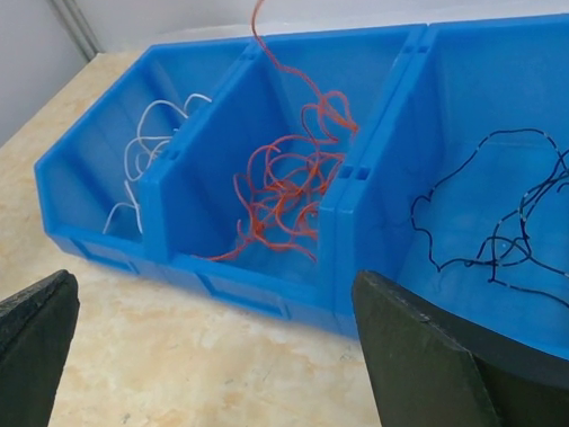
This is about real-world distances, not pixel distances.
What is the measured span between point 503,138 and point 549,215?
81 millimetres

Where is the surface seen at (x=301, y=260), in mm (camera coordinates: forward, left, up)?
(410, -13, -39)

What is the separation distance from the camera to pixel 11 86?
79.1 cm

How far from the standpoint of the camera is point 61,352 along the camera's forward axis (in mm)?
127

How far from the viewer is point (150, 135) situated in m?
0.535

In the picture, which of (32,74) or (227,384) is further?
(32,74)

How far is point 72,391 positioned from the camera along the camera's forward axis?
1.267 ft

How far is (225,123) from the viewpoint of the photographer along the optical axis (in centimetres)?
41.7

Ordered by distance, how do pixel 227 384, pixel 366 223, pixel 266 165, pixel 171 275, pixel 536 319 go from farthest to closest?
pixel 266 165, pixel 171 275, pixel 227 384, pixel 536 319, pixel 366 223

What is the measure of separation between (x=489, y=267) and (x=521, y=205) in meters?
0.061

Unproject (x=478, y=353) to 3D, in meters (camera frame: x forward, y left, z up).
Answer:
(0.086, -0.032, -0.024)

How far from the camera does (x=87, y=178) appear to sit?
0.472 metres

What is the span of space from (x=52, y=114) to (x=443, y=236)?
2.153 ft

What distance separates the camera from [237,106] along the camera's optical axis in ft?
1.409

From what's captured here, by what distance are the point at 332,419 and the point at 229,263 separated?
0.533ft

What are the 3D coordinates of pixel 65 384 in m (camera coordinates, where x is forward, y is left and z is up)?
(0.393, 0.185, -0.145)

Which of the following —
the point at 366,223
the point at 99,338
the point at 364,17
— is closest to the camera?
the point at 366,223

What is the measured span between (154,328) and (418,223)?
0.765 ft

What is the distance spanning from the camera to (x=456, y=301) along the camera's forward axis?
35.0cm

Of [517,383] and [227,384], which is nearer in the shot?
[517,383]

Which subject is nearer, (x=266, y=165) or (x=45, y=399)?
(x=45, y=399)

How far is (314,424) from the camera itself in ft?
1.049

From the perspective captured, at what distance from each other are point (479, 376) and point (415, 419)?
31mm
